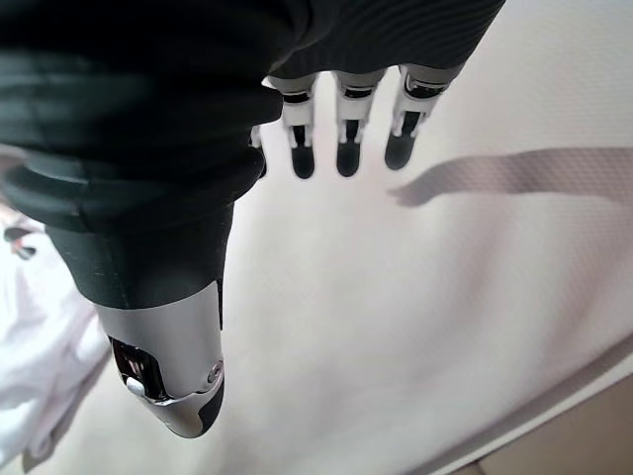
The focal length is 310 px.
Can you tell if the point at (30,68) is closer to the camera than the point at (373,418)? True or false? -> True.
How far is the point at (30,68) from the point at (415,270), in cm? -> 19.3 centimeters.
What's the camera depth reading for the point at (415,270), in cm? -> 19.7 centimeters.
